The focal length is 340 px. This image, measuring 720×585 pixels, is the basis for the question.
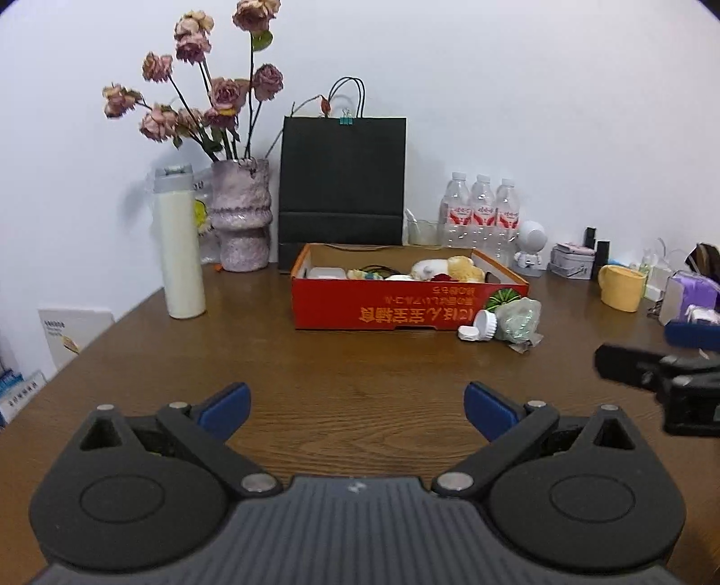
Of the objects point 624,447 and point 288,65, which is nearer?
point 624,447

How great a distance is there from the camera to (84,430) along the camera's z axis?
2.52 inches

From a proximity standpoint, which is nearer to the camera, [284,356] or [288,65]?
[284,356]

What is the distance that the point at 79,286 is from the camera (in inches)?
31.31

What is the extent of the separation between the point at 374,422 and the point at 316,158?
1.724 feet

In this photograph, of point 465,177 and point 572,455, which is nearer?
point 572,455

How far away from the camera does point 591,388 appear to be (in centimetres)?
31.3

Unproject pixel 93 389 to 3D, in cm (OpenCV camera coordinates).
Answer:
(-29.6, 9.7, 27.8)

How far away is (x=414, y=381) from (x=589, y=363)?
248 mm

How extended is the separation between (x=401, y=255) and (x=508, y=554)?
61.4cm

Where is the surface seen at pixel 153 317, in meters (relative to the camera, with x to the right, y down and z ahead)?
(-0.323, 0.024, 0.458)

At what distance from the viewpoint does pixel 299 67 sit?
2.039ft

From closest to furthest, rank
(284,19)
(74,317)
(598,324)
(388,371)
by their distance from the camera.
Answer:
(388,371) < (598,324) < (284,19) < (74,317)

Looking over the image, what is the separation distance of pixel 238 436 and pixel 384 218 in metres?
0.512

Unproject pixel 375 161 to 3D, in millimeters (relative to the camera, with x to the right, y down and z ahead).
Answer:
(32, -277, 619)

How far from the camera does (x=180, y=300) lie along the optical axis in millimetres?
450

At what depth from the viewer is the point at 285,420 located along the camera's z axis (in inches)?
10.94

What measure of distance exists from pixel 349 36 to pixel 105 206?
0.776 m

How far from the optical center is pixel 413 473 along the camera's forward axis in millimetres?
225

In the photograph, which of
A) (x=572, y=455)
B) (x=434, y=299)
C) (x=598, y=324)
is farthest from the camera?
(x=598, y=324)

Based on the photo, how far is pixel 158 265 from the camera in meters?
0.784

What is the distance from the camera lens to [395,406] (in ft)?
0.988

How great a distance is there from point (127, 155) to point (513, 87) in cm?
100.4
